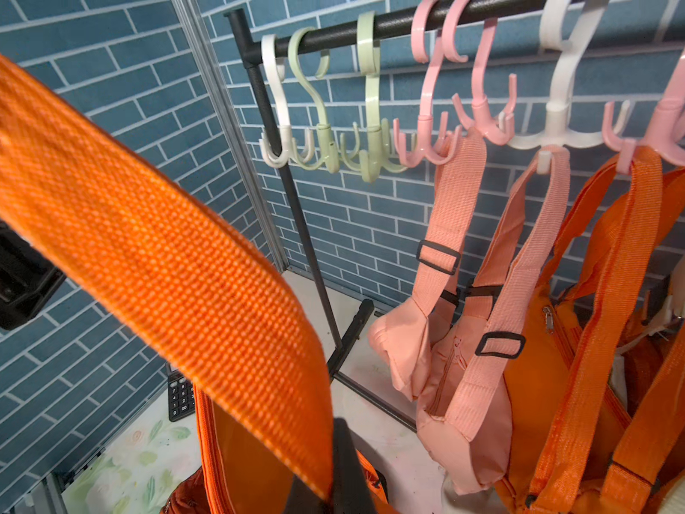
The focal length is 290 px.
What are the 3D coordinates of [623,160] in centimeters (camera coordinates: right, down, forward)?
(19.5, -6.2, 21.9)

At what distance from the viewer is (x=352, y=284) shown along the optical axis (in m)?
0.83

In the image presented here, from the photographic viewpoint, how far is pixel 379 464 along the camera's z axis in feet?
1.69

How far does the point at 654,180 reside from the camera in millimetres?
211

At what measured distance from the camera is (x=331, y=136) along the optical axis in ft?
1.11

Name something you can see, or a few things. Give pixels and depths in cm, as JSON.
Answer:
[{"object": "strap", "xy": [129, 249], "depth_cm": 5.4}]

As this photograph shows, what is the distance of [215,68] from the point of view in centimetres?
63.6

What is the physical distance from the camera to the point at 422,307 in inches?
14.25

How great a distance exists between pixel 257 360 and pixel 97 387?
80.2 centimetres

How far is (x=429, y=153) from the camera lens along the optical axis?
276 millimetres

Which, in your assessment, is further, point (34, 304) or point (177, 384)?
point (177, 384)

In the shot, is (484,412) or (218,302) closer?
(218,302)

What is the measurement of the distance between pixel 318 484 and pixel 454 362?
0.53 m

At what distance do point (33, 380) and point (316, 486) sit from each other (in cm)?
75.7

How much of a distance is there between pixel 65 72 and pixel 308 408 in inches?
26.75

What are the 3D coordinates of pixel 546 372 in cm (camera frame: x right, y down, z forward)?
(28.1, 14.9, 41.7)

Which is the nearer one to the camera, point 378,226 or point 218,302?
point 218,302

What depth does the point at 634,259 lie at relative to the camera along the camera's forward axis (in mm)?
222
